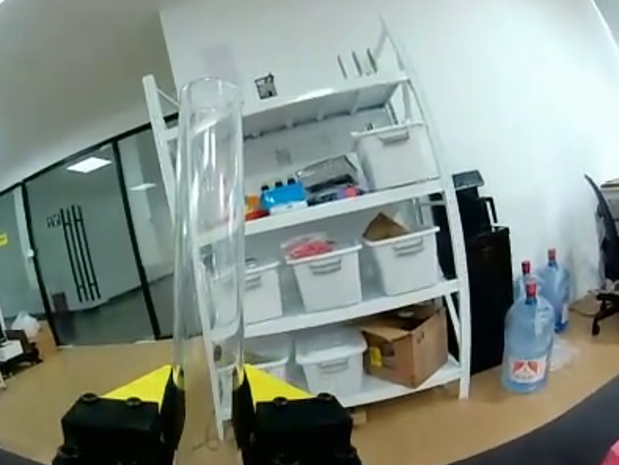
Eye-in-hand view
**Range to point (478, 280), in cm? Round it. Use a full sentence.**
In this image, the depth of point (478, 280) is roughly 147 cm.

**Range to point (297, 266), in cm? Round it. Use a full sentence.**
In this image, the depth of point (297, 266) is roughly 128 cm.

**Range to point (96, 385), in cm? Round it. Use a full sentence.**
In this image, the depth of point (96, 385) is roughly 200 cm.

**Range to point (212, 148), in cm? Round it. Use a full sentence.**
In this image, the depth of point (212, 148) is roughly 10 cm.

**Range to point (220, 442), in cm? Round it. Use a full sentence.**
In this image, the depth of point (220, 442) is roughly 8 cm.

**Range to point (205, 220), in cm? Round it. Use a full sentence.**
In this image, the depth of point (205, 220) is roughly 9 cm.

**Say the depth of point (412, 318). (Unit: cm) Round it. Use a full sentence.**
Relative to the camera, point (412, 318) sits at a depth of 143 cm.

